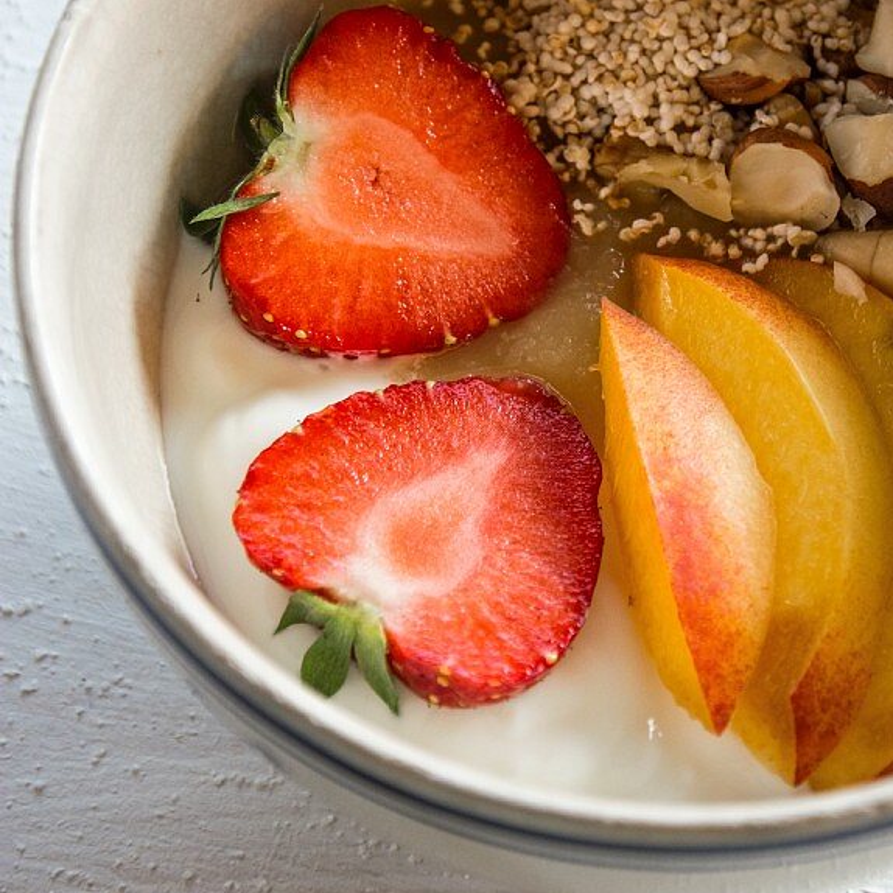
From the viewpoint of this photo, the strawberry stem at (257,145) is 30 centimeters away.
From the viewpoint of this photo, the strawberry half at (431,535) is 28 centimeters away.
Width-wise, the strawberry half at (431,535) comes in at 3 centimeters.
Physically, the strawberry stem at (257,145) is about 3 centimeters in length.
